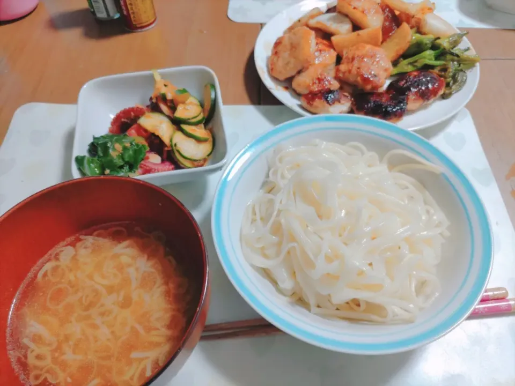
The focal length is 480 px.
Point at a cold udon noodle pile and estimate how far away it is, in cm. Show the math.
Position in the image: (347, 232)
Edges: (262, 191), (437, 277)
Size in pixels = √((437 − 262)² + (277 − 191)²) = 195 px
Real size ≈ 12.2 cm
Depth = focal length × real size / size in pixels = 480 × 12.2 / 195 = 30.0 cm
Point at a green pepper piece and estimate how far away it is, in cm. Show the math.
Position in the image: (418, 61)
Edges: (391, 71), (441, 52)
Size in pixels = √((441 − 391)² + (71 − 52)²) = 53 px
Real size ≈ 4.7 cm
Depth = focal length × real size / size in pixels = 480 × 4.7 / 53 = 42.6 cm
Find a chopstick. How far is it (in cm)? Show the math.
Position in the image: (266, 329)
Edges: (202, 334), (513, 299)
Size in pixels = √((513 − 202)² + (334 − 299)²) = 313 px
Real size ≈ 18.6 cm
Depth = focal length × real size / size in pixels = 480 × 18.6 / 313 = 28.5 cm
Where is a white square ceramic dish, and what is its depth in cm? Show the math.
Position in the image: (140, 93)
Edges: (78, 106), (222, 120)
Size in pixels = √((222 − 78)² + (120 − 106)²) = 145 px
Real size ≈ 11.2 cm
Depth = focal length × real size / size in pixels = 480 × 11.2 / 145 = 37.1 cm
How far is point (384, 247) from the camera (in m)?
0.295
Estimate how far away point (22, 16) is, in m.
0.506
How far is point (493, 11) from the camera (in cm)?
51.5
